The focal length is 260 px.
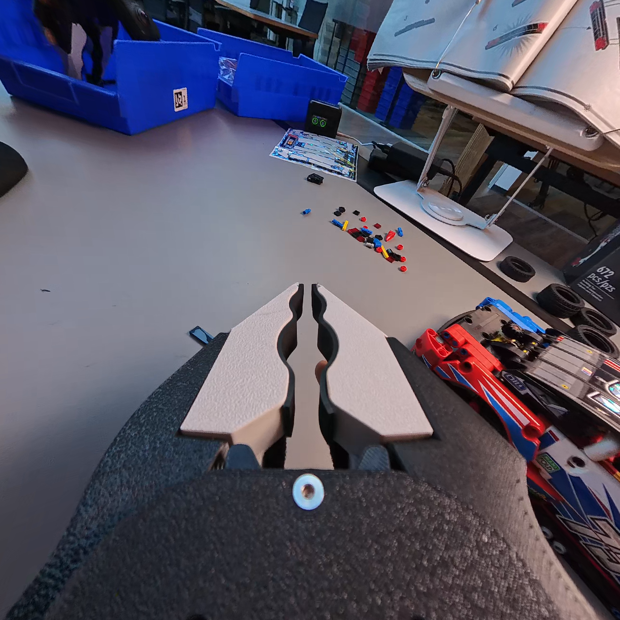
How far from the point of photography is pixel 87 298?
195mm

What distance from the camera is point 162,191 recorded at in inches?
12.15

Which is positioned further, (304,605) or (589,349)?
(589,349)

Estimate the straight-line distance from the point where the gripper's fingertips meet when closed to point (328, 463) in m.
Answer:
0.11

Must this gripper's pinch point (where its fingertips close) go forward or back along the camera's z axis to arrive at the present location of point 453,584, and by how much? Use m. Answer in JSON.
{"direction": "back", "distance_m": 0.113}

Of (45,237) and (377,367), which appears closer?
(377,367)

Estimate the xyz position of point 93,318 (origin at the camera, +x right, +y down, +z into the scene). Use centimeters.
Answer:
(-15.4, 0.6, 18.5)

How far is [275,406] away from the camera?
7.0 cm

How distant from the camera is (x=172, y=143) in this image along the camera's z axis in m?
0.40

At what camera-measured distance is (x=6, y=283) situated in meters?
0.19

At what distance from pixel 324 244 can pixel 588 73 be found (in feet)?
1.01

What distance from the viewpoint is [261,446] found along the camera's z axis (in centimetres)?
7.1

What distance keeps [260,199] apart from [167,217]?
123 mm

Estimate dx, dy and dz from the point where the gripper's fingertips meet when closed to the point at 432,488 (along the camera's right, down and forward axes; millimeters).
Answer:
(24, 49, -103)

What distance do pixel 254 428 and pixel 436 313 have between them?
0.853ft

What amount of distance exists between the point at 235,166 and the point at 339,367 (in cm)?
41.5

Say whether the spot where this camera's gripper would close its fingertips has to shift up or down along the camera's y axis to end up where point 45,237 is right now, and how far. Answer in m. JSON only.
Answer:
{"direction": "up", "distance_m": 0.048}

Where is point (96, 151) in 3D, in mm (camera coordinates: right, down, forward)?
(-273, -202, 333)

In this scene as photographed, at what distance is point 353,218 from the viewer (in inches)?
14.82

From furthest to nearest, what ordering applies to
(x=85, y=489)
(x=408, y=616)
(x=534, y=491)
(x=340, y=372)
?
(x=534, y=491)
(x=85, y=489)
(x=340, y=372)
(x=408, y=616)

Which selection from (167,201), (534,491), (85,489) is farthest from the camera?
(167,201)

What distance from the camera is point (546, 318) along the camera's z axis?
0.32 meters

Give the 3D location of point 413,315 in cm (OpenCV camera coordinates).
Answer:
(10.6, 0.6, 26.6)

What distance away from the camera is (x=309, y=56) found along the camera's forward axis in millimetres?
3098

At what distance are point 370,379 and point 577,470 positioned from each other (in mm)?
167

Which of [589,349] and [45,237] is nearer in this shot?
[589,349]

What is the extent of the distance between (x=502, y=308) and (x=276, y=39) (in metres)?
4.88
